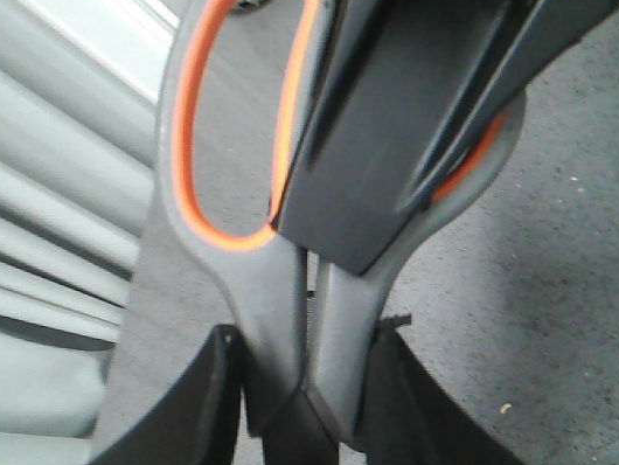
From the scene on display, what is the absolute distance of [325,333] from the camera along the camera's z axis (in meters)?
0.11

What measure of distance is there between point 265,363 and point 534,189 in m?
0.39

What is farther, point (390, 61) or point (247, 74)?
point (247, 74)

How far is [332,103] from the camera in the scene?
96 mm

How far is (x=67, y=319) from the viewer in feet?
2.22

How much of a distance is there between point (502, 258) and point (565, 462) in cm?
14.6

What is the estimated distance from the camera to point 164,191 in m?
0.10

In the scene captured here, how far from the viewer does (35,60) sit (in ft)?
2.45

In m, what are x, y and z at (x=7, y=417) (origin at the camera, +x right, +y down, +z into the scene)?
(-0.315, 0.192, 0.616)

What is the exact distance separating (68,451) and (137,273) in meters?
0.23

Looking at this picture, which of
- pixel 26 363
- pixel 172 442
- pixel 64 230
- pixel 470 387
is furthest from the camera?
pixel 64 230

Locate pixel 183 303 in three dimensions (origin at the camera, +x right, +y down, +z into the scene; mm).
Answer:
(-144, 81, 666)

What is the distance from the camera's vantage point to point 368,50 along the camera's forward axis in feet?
0.31

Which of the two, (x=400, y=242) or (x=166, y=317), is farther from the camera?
(x=166, y=317)

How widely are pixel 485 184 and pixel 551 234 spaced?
0.34 meters

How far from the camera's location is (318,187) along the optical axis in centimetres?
10.0

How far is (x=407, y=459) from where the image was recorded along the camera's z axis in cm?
7.9

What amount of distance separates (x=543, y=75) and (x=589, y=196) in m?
0.14

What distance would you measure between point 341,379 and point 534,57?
66mm

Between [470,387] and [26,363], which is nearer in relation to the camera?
[470,387]

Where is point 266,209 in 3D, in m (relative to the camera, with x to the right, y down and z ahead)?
(-0.049, -0.026, 0.658)

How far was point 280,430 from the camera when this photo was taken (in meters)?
0.11

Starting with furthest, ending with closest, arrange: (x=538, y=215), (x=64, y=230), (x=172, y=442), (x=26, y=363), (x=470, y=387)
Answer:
(x=64, y=230)
(x=26, y=363)
(x=538, y=215)
(x=470, y=387)
(x=172, y=442)
